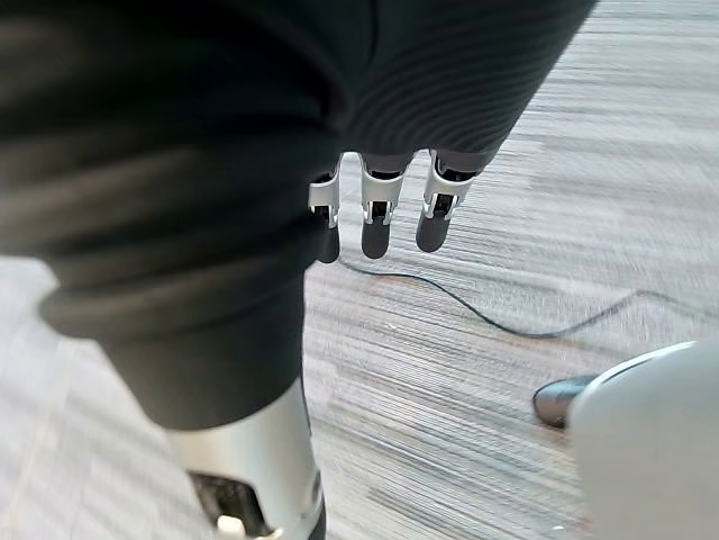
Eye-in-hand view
camera-to-spot at [121, 147] distance - 4.3 centimeters
the spot at [294, 473] depth from viewpoint - 8.0 centimeters
further back: the spot at [397, 70] or the spot at [430, 232] - the spot at [430, 232]
